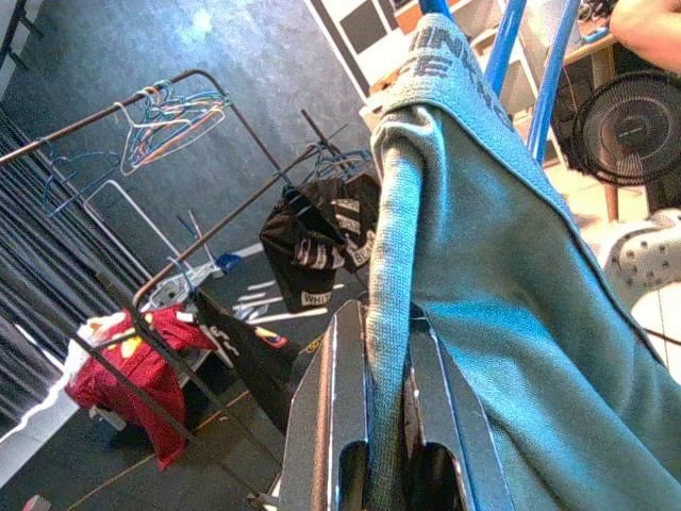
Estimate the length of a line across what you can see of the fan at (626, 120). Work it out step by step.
Real size: about 24.9 cm
Edges: (626, 73), (626, 184)
Apparent size = 184 - 73 = 111 px
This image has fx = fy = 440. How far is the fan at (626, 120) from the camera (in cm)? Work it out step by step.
Distance from the camera = focal length * real size / apparent size = 440 * 24.9 / 111 = 98.7 cm
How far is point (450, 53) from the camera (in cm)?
10.4
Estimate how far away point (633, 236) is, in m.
0.317
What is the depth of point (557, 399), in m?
0.107
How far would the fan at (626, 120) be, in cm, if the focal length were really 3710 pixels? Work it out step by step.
Distance from the camera = focal length * real size / apparent size = 3710 * 24.9 / 111 = 832.2 cm
